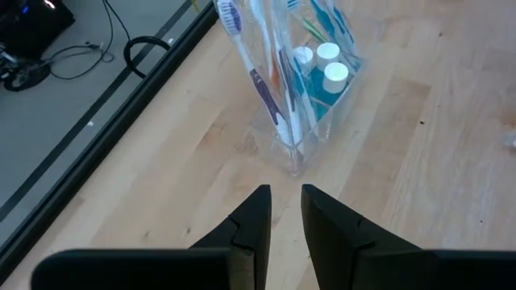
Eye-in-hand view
Input: A hand sweeping in sideways from the right side of the frame would come level with which one first, the toothbrush @ 235,29 or the white cap @ 335,69?
Output: the white cap
Input: In a mirrored copy of this image, which would be further right, the white cap @ 335,69 or the toothbrush @ 235,29?
Output: the toothbrush
